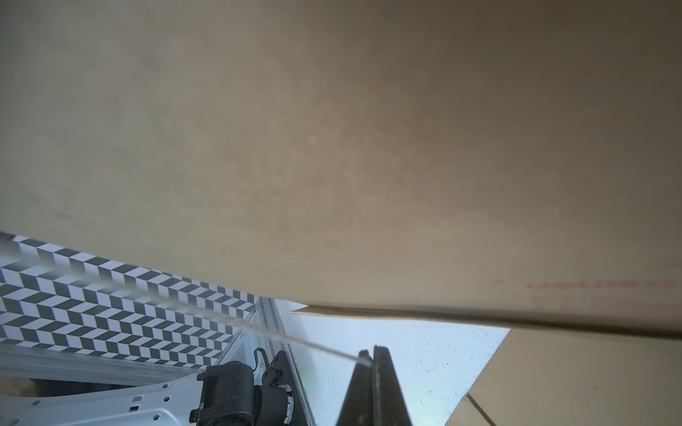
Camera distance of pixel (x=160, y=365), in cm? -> 53.6 cm.
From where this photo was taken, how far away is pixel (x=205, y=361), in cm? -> Approximately 59.7 cm.
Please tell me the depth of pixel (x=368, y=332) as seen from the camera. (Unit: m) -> The camera is 0.363 m from pixel (x=368, y=332).
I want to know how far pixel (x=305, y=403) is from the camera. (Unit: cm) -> Around 37.5 cm.
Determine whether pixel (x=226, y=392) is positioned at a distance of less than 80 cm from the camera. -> yes
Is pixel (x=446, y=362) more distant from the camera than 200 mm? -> yes
